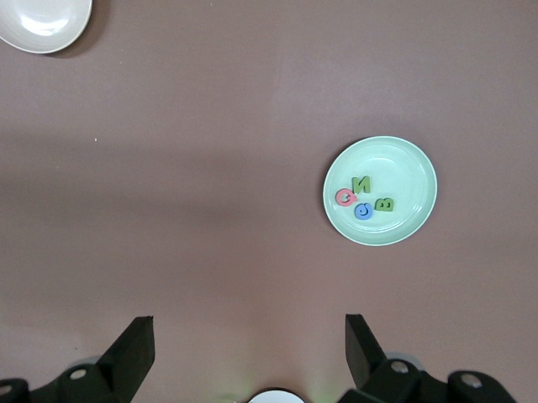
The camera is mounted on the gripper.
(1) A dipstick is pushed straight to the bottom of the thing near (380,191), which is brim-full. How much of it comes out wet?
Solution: 0.02 meters
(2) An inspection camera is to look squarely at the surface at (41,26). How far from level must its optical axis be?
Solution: 90°
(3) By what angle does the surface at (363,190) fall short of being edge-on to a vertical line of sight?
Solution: 86°
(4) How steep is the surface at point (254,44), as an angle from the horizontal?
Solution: 0°
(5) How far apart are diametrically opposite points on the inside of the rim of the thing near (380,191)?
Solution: 0.19 meters
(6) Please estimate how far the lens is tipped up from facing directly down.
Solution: 14°
